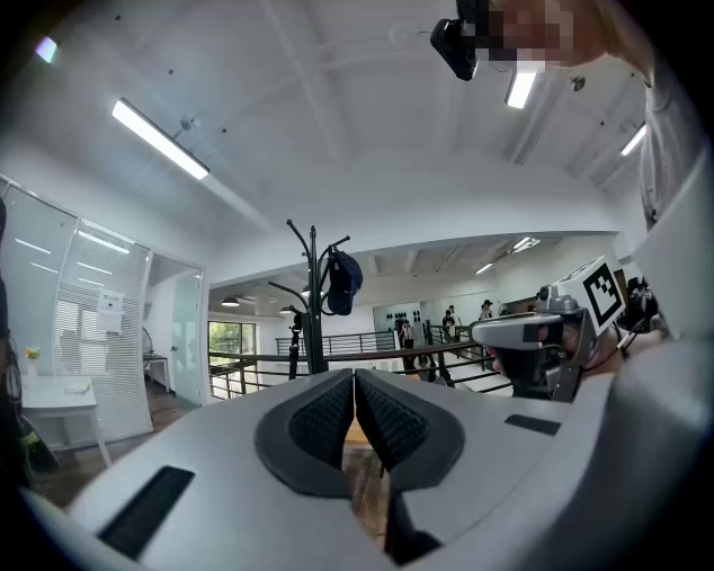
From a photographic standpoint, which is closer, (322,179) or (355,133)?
(355,133)

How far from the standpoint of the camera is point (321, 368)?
60.4 cm

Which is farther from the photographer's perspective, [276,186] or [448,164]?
[276,186]

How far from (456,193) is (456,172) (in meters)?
0.399

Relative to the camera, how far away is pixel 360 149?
81.47 inches

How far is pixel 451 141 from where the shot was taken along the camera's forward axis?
182.7 cm

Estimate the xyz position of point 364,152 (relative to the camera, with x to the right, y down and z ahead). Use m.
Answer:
(0.112, -1.950, 2.115)

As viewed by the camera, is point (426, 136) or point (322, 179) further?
point (322, 179)

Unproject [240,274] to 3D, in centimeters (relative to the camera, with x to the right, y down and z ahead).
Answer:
(-180.5, -17.7, 232.3)

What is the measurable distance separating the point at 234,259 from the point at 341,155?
7.675 ft

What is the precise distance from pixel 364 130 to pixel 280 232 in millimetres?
1860

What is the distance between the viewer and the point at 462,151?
1942mm

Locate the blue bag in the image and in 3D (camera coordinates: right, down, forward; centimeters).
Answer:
(341, 282), at (-6.4, -1.4, 71.3)

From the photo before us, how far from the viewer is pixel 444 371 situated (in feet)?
5.443

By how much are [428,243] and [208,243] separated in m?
3.427

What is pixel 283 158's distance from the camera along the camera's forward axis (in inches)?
80.96

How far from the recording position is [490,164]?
1886 mm

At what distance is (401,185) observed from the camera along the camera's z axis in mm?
2120
